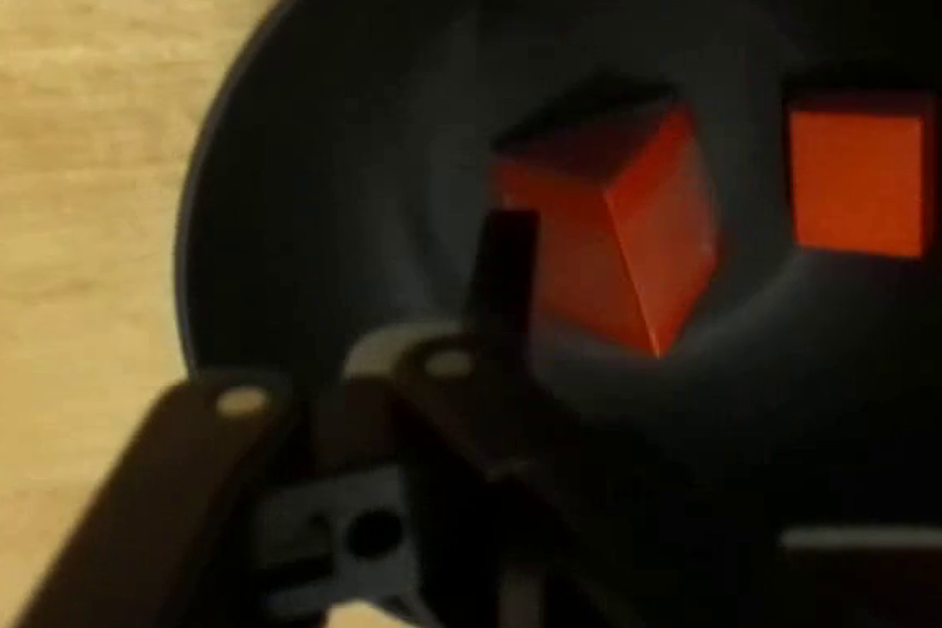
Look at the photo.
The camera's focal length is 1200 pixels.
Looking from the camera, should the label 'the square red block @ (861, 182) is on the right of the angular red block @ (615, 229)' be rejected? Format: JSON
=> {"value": "no"}
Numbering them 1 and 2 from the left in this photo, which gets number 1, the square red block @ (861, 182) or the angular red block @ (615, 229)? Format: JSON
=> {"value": "the angular red block"}
